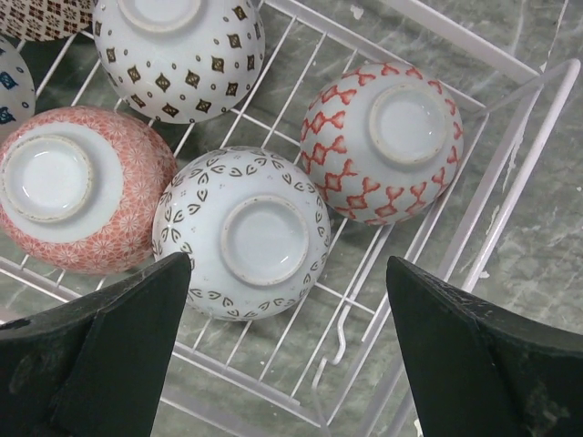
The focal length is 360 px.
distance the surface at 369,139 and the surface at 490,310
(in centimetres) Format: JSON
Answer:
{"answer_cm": 13.9}
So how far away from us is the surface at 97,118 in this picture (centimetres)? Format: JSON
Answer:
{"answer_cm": 21.1}
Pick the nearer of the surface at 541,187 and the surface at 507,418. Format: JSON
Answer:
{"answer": "surface at 507,418"}
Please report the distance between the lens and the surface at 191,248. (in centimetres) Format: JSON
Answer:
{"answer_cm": 19.1}
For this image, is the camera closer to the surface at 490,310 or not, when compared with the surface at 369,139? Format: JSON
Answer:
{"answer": true}
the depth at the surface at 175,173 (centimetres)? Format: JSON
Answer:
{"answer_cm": 24.5}
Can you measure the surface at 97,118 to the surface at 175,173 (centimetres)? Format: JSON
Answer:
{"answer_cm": 5.7}
